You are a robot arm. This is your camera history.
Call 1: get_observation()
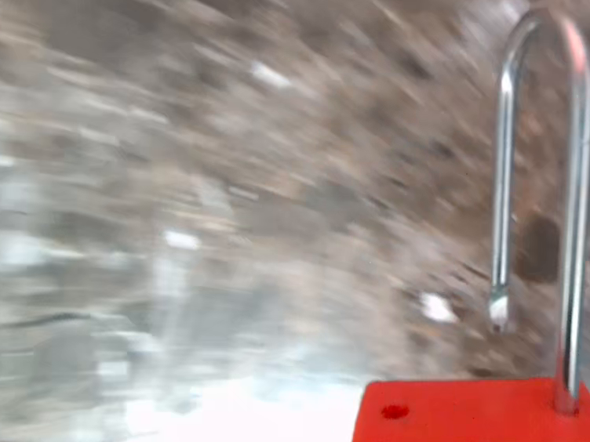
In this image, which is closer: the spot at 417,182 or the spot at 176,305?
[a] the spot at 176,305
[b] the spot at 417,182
b
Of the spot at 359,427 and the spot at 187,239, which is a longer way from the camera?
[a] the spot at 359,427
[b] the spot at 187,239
b
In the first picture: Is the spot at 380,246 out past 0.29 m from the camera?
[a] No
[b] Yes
a
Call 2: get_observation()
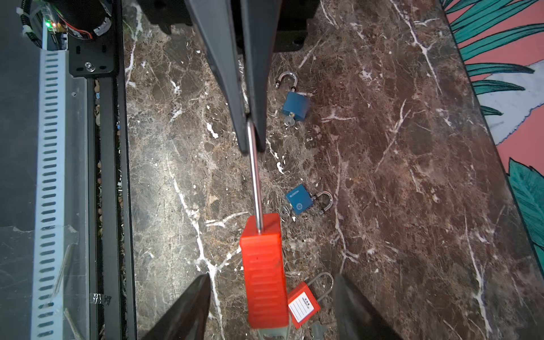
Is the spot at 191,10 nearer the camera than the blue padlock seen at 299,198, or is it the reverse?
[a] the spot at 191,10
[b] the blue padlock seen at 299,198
a
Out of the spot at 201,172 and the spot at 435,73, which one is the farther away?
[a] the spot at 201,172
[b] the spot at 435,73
b
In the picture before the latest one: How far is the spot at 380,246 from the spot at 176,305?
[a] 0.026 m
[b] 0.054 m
b
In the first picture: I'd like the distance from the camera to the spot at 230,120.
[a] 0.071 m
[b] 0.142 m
b
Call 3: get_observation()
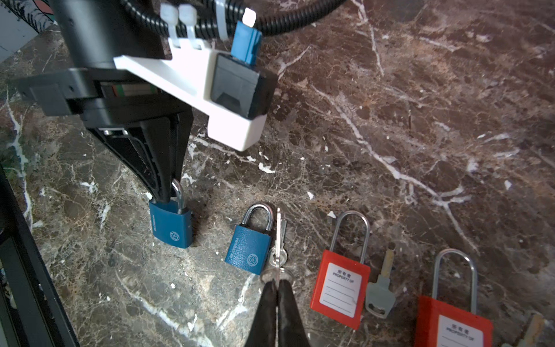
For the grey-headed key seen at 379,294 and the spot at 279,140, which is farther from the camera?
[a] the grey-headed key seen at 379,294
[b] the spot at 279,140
b
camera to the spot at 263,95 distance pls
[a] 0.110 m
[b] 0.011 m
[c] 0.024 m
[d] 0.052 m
a
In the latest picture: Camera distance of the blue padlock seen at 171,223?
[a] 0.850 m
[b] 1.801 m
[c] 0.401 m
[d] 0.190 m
d
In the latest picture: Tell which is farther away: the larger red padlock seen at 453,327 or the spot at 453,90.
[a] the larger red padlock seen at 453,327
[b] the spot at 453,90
b
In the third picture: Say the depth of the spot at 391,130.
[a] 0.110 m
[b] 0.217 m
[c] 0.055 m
b
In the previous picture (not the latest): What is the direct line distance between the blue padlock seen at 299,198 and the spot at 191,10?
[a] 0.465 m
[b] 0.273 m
b
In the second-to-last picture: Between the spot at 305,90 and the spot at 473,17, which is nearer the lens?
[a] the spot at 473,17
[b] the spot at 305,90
b
